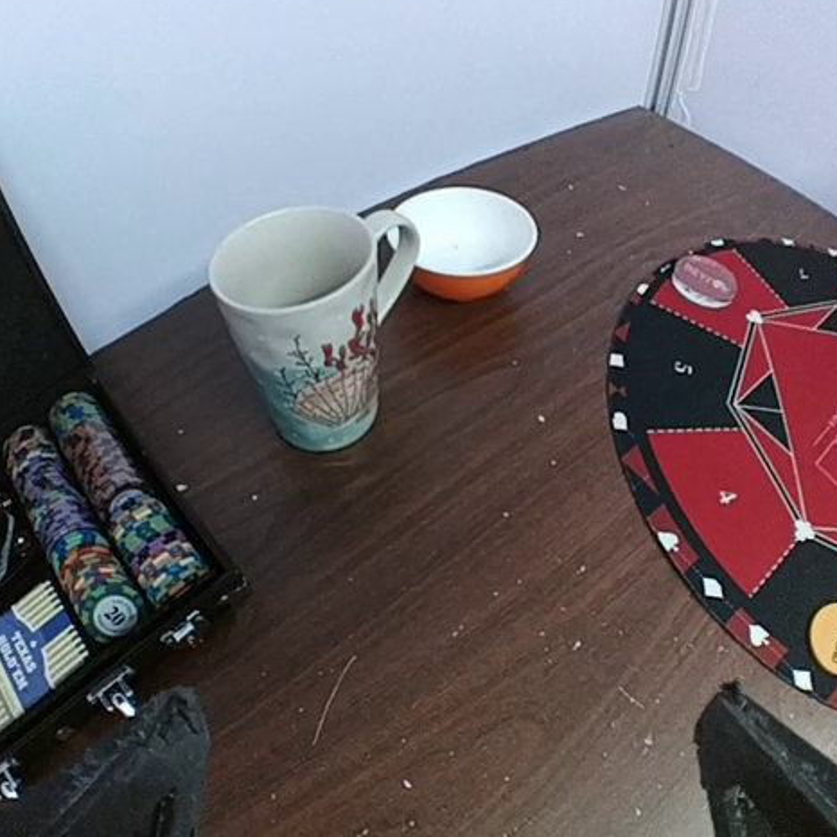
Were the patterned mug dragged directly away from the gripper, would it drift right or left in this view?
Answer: left
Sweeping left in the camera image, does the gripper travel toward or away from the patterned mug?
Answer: toward
